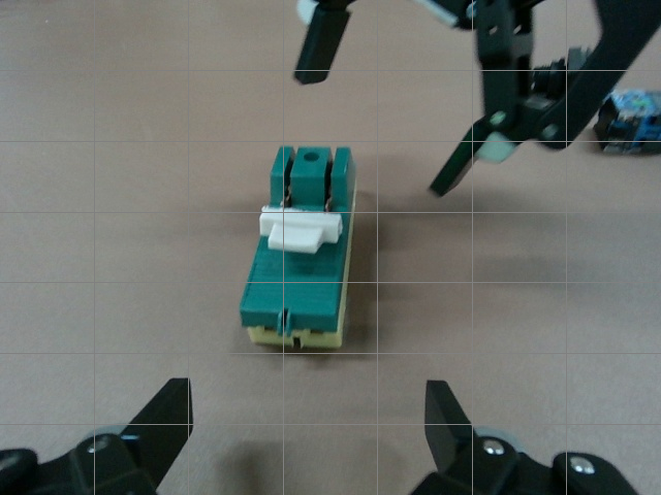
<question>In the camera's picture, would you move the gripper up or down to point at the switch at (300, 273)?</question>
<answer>up</answer>
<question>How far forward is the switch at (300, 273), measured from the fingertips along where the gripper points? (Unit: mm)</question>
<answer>23</answer>
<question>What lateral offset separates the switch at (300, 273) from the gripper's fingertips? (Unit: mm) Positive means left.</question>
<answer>+5</answer>
